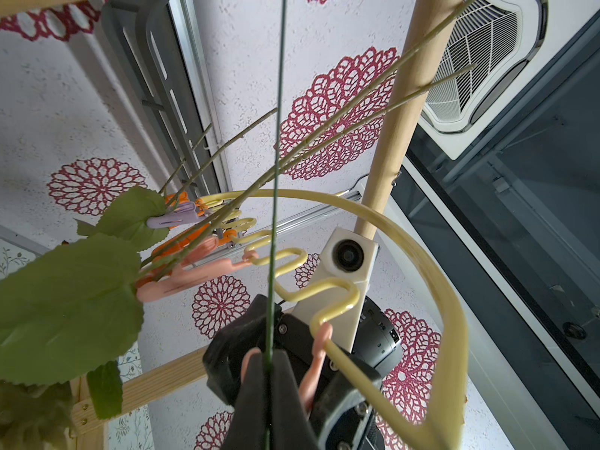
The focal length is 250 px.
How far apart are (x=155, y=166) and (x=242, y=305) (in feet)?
1.796

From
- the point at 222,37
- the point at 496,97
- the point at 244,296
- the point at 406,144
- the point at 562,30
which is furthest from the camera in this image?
the point at 496,97

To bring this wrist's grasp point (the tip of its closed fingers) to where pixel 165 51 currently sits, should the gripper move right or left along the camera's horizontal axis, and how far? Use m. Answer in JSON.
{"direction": "left", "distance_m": 0.157}

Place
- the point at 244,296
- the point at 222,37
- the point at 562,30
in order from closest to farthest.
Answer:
the point at 222,37 → the point at 244,296 → the point at 562,30

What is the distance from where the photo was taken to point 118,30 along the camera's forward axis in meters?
0.221

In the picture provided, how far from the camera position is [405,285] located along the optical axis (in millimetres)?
975

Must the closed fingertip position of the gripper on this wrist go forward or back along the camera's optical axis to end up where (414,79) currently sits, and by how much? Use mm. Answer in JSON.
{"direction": "forward", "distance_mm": 110}

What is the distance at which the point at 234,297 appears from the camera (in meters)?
0.883

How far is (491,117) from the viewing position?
172.8 centimetres

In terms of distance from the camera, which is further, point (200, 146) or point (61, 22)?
point (200, 146)

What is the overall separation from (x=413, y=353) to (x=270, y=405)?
950 millimetres

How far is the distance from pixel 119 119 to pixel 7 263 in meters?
0.315

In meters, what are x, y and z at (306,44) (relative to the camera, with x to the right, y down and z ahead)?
(0.008, -0.292, 0.434)

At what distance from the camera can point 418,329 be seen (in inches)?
35.80

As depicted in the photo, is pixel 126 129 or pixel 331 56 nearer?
pixel 126 129

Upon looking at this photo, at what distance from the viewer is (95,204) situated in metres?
0.497

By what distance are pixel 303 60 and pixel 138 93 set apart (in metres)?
0.300

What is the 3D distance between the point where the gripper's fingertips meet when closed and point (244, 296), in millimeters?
841

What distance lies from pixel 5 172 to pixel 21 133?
8.5cm

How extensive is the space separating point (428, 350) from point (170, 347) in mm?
854

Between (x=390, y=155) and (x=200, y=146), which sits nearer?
(x=390, y=155)

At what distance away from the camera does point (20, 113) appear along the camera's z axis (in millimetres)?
310

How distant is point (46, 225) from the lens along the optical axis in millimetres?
476

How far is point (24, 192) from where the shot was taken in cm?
39.9

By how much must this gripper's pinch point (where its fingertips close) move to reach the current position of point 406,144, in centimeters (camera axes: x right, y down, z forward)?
(11.0, -12.2, 15.7)

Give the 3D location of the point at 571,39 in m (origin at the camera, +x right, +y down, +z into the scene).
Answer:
(1.279, -0.826, 1.343)

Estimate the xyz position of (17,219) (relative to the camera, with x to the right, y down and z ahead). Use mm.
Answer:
(-547, -10, 429)
